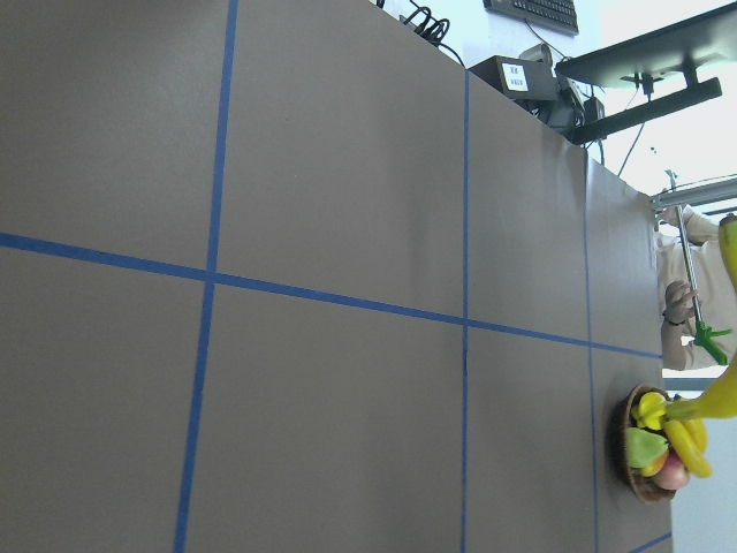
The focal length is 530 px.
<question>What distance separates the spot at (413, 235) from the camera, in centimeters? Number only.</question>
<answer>70.3</answer>
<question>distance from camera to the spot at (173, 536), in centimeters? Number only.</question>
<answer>44.2</answer>
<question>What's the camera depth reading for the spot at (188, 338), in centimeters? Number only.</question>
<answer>47.2</answer>
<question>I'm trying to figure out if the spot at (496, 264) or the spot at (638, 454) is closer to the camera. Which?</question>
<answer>spot at (496, 264)</answer>
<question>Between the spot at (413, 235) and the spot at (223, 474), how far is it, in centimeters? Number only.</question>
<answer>37.4</answer>
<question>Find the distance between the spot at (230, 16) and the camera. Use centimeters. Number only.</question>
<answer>54.4</answer>
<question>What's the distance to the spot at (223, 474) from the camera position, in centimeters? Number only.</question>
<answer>48.0</answer>
